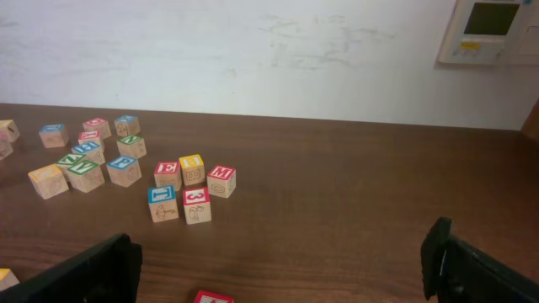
(1) Depth estimate for the yellow-faced cube at pixel (x=191, y=163), please. Report lengths in inches.
Solution: 15 in.
(2) Would the yellow-faced cube at pixel (x=191, y=163) make it through a 2 in-wide passage? Return a boolean.
Solution: True
